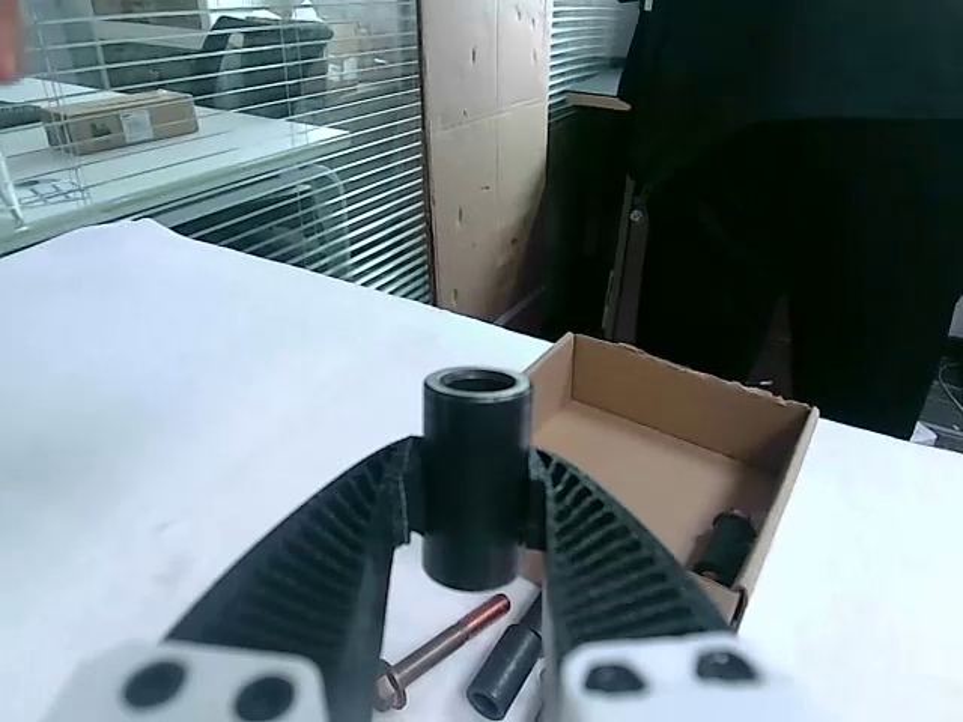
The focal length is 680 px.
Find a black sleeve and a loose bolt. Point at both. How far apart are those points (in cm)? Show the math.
Black sleeve: at (473, 450), depth ≈ 12.0 cm
Loose bolt: at (446, 644), depth ≈ 29.2 cm
Offset across the image ≈ 10.7 cm
Depth offset = 29.2 - 12.0 = 17.2 cm
Total distance = √(offset across the image² + depth offset²) = √(10.7² + 17.2²) = 20.3 cm
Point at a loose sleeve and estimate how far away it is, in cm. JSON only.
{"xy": [504, 671], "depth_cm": 27.4}
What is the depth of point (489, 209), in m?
1.274
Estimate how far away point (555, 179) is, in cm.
148.5
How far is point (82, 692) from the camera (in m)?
0.070
